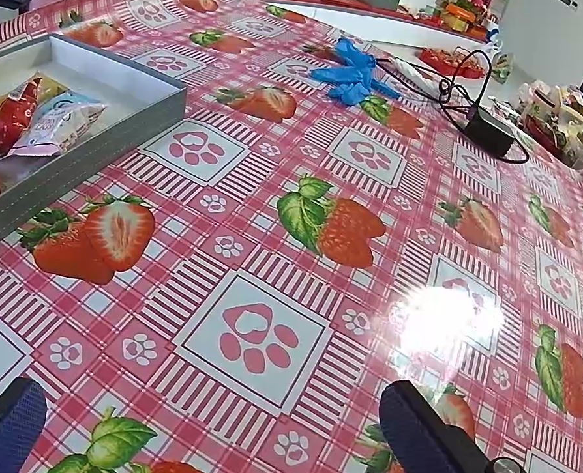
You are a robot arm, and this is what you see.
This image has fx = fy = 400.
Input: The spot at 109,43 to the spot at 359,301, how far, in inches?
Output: 16.7 inches.
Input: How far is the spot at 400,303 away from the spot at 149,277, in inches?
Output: 6.6 inches.
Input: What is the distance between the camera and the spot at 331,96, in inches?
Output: 18.1 inches.
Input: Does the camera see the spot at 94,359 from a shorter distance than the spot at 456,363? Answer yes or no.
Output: Yes.
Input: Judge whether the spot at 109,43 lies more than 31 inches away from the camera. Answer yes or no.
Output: No.
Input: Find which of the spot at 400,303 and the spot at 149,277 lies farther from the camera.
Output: The spot at 400,303.
